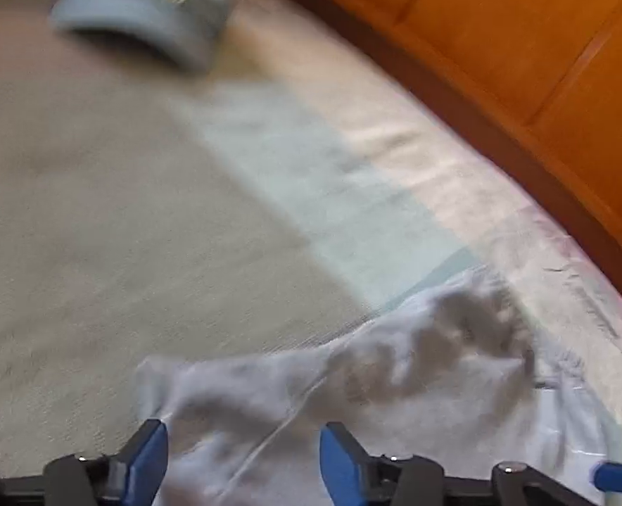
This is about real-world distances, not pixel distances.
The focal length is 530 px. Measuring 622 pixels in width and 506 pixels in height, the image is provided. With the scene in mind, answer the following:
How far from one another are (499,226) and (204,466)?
0.435m

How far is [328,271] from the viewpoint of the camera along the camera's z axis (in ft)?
1.004

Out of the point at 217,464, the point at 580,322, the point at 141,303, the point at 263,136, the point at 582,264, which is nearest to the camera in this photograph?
the point at 217,464

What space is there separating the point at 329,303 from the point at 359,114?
0.325 meters

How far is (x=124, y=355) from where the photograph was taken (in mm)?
191

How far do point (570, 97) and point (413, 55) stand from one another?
0.789ft

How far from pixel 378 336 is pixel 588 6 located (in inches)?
25.60

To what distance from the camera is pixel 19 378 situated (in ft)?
0.524

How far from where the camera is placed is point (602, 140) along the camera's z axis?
642 millimetres

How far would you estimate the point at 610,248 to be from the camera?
0.648m

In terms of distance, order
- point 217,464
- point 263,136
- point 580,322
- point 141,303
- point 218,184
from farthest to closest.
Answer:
point 580,322, point 263,136, point 218,184, point 141,303, point 217,464

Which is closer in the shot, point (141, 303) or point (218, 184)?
point (141, 303)

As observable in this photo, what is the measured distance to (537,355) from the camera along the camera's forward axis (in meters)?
0.332

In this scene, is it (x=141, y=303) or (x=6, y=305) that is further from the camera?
(x=141, y=303)

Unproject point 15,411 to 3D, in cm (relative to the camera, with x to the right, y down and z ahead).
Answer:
(-9.8, 5.2, 15.0)

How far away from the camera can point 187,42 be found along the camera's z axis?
0.413 metres

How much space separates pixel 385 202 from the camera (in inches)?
16.48

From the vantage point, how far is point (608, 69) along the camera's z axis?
62.2 cm

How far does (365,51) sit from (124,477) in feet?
2.595

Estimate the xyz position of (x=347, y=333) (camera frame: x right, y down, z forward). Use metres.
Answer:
(0.019, 0.042, 0.272)

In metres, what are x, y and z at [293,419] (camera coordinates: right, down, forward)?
(-0.006, 0.066, 0.203)

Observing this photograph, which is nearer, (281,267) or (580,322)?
(281,267)

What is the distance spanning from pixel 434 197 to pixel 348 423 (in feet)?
1.001
